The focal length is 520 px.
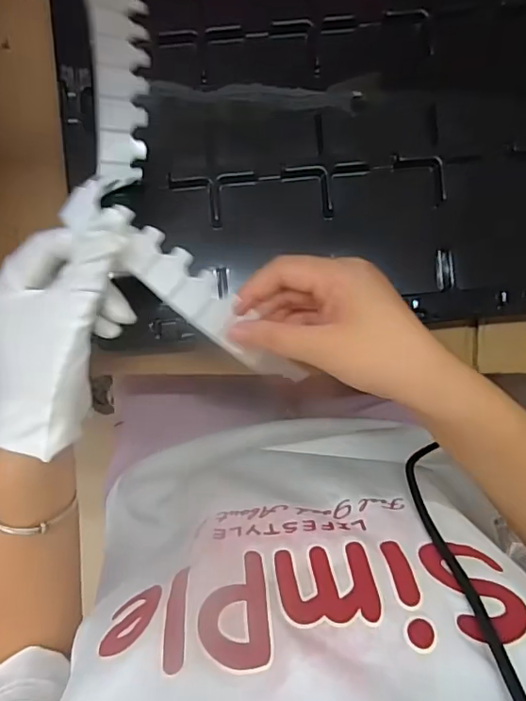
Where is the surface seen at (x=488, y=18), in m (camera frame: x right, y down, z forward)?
(0.160, -0.237, 0.396)

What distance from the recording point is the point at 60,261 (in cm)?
28.0

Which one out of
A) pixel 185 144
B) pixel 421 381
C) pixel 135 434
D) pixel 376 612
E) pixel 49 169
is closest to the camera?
pixel 376 612

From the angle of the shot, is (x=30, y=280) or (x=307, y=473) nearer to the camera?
(x=30, y=280)

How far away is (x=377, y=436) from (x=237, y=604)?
0.254 metres

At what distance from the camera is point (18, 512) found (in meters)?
0.308

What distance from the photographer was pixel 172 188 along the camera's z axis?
0.384 metres

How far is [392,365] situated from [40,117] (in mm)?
350

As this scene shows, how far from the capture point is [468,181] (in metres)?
0.404

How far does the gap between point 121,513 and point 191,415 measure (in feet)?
0.445

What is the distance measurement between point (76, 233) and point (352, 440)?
29.9 centimetres

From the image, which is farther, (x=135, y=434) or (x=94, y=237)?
(x=135, y=434)

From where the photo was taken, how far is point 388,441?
464 millimetres

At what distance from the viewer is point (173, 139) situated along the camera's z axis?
1.248 ft

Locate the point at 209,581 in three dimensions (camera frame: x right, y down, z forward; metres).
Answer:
(-0.029, 0.124, 0.272)

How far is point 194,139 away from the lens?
385 millimetres

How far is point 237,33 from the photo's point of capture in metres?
0.387

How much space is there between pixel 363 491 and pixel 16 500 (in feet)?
0.739

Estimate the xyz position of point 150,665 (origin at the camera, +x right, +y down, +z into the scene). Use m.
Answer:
(-0.053, 0.148, 0.236)

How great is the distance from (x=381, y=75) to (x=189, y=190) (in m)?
0.162

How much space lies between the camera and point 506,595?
259mm

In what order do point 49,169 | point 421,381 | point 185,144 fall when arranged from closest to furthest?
1. point 421,381
2. point 185,144
3. point 49,169

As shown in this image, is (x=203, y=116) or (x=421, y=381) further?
(x=203, y=116)
